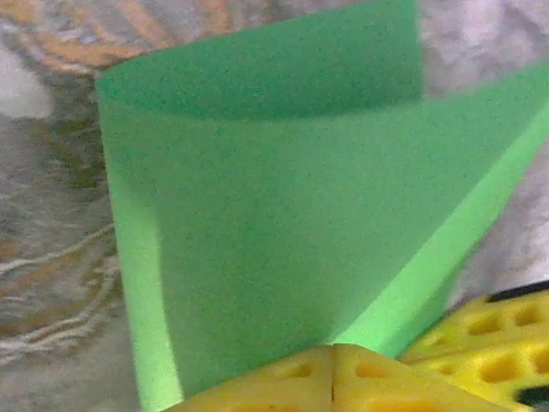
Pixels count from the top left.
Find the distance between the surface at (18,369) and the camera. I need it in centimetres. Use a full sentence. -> Seen from the camera, the surface at (18,369) lies at a depth of 7.9 centimetres.
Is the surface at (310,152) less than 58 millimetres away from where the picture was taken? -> no
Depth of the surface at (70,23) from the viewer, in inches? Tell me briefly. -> The surface at (70,23) is at a depth of 2.9 inches.
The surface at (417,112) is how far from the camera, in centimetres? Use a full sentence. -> Measured from the camera, the surface at (417,112) is 12.6 centimetres away.
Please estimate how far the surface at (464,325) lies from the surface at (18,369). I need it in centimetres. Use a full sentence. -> The direct distance between the surface at (464,325) and the surface at (18,369) works out to 11.5 centimetres.
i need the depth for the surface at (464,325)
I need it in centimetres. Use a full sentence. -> In this image, the depth of the surface at (464,325) is roughly 14.6 centimetres.
